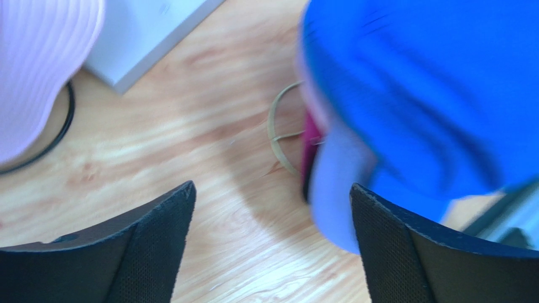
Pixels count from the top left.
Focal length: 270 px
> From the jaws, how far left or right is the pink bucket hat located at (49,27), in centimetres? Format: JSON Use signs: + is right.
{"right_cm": -15.2}
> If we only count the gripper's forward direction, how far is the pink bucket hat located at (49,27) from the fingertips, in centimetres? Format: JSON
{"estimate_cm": 10.1}
